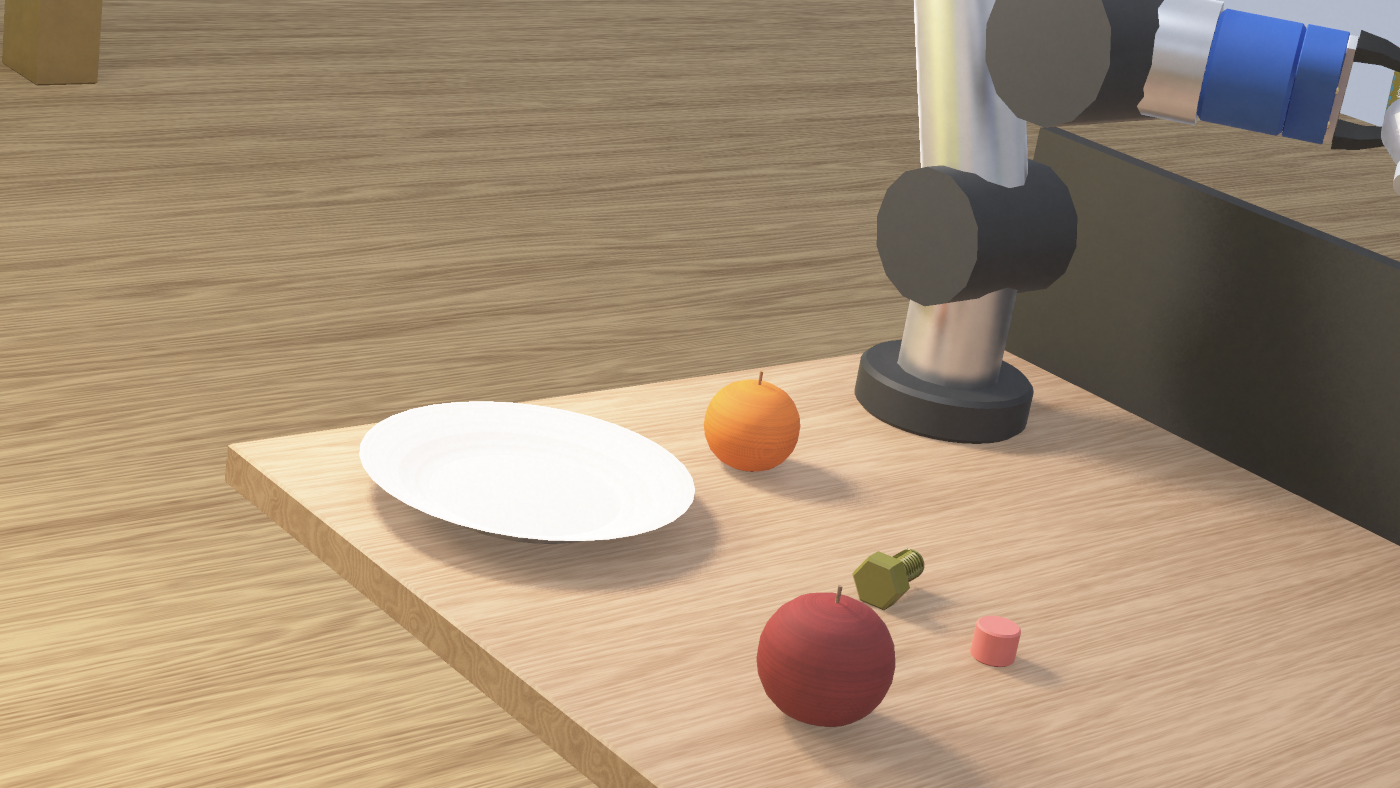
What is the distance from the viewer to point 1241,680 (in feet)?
4.719

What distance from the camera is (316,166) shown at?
4345 mm

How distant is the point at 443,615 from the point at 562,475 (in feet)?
0.749

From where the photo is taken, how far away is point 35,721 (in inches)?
92.67

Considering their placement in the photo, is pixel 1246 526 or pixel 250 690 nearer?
pixel 1246 526

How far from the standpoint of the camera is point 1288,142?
5.895m

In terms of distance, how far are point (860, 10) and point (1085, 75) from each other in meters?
5.302

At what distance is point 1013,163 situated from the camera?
1719mm

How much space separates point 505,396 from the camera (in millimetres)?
3399

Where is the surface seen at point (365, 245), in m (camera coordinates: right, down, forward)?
(-0.579, -0.257, 3.952)

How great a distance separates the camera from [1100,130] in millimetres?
5683

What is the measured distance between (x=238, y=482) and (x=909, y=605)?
45.5 centimetres

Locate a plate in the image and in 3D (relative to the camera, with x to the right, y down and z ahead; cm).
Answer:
(527, 472), at (-11.8, 5.4, 155.7)

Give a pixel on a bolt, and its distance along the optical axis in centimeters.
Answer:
[887,577], 144.2 centimeters

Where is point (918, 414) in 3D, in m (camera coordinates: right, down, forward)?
(0.167, 0.016, 1.741)

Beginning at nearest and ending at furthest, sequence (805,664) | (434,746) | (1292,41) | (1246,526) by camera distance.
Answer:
(805,664) < (1292,41) < (1246,526) < (434,746)

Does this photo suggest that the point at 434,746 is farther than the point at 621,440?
Yes

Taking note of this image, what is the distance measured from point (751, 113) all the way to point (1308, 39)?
387.7 cm

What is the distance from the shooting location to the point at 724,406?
1604 millimetres
